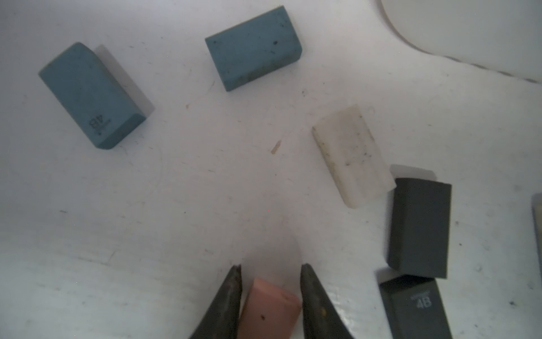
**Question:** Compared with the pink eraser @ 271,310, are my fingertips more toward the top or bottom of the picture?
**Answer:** Top.

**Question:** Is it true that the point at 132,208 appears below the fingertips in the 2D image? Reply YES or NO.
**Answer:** NO.

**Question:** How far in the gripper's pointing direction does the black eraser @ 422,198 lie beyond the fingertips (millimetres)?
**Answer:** 14

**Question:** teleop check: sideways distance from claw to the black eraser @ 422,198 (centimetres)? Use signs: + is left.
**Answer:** -7.5

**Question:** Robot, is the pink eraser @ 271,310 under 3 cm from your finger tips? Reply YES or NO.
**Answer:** YES.

